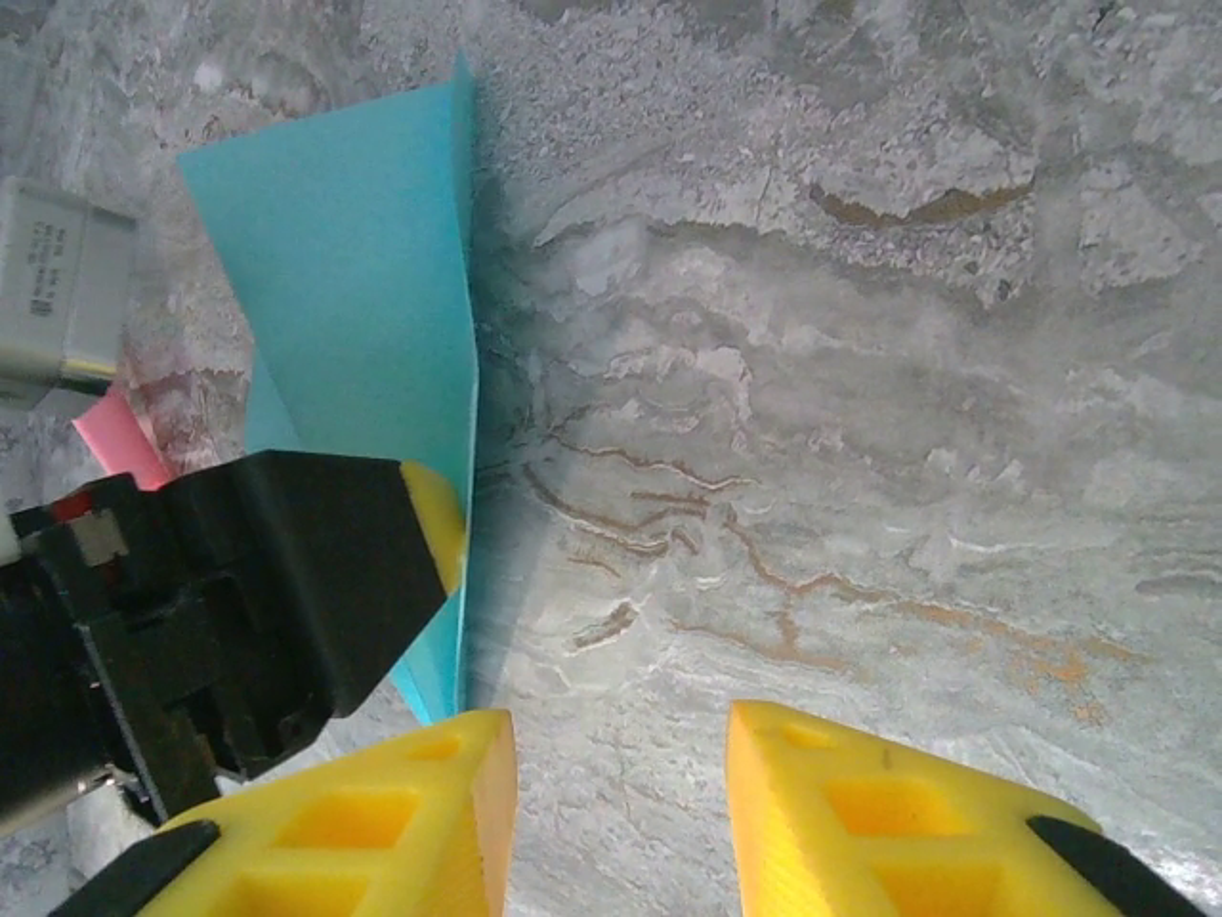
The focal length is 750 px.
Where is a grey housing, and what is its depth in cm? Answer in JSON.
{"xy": [52, 287], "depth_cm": 15.2}
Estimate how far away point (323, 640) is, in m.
0.157
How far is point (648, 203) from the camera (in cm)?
17.5
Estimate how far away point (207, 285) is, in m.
0.355
